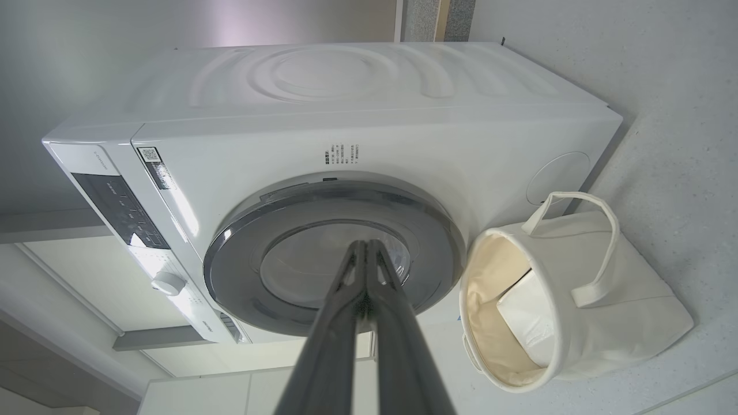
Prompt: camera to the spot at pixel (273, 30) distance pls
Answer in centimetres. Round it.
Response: Approximately 105 cm.

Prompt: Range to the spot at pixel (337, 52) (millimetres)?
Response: It's about 621 mm away.

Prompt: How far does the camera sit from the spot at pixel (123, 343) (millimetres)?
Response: 2079 mm.

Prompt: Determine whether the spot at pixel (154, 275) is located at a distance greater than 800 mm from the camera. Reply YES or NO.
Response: NO.

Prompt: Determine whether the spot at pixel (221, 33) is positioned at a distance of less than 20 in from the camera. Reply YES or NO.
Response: NO.

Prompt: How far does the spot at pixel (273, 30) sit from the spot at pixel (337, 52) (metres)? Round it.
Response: Straight line: 0.60 m.

